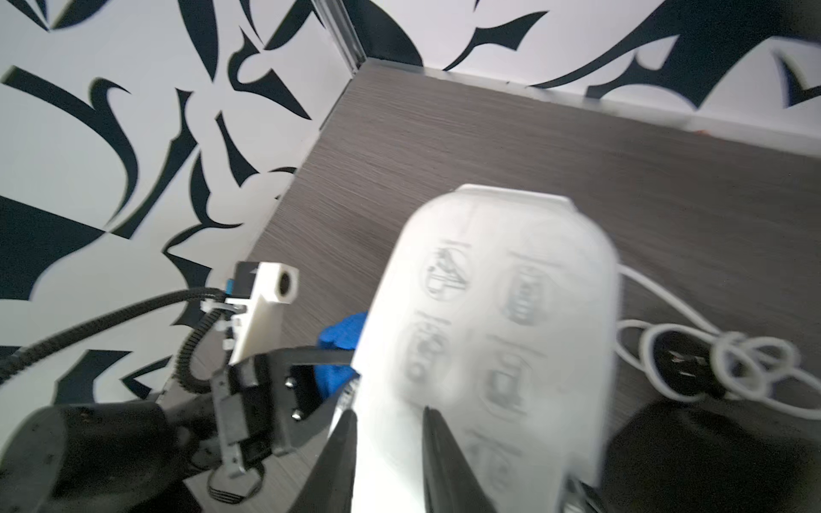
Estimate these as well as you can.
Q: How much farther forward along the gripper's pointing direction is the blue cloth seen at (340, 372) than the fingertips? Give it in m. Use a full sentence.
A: For the fingertips to be even with the blue cloth seen at (340, 372), the arm must advance 0.094 m.
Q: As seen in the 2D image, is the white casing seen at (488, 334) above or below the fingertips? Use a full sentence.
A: In the 2D image, the white casing seen at (488, 334) is above the fingertips.
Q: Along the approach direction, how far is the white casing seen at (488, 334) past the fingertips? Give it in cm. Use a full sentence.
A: The forward distance from the fingertips along the tool axis to the white casing seen at (488, 334) is 2.9 cm.
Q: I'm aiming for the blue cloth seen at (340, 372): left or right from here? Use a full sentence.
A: The blue cloth seen at (340, 372) is positioned to the gripper's left.
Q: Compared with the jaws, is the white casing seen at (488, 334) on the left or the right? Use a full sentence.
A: To center on the white casing seen at (488, 334), the arm must translate right.
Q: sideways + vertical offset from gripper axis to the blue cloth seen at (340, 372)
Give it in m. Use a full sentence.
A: The in-plane displacement from the gripper axis to the blue cloth seen at (340, 372) amounts to 0.042 m to the left and 0.079 m down.
